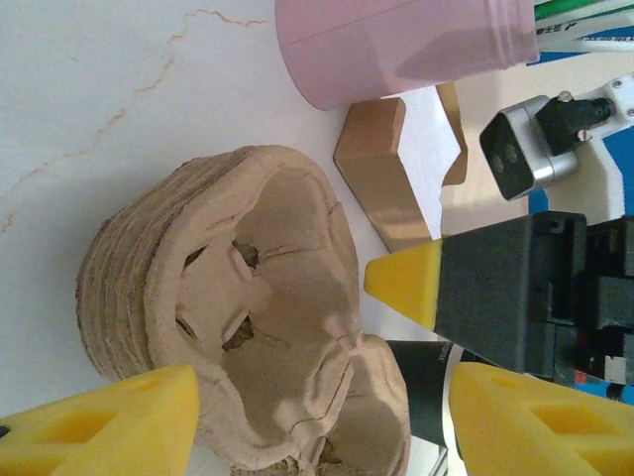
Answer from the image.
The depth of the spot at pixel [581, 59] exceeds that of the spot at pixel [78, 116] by 0.40 metres.
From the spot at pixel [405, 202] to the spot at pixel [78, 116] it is 0.26 metres.
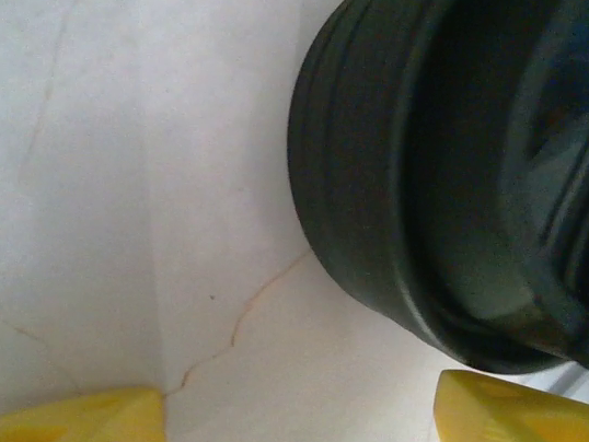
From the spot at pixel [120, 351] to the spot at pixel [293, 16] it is 0.08 metres.
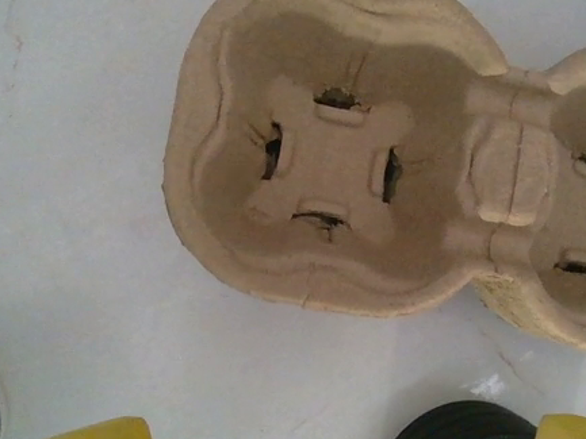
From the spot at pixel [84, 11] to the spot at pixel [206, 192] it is 0.13 metres.
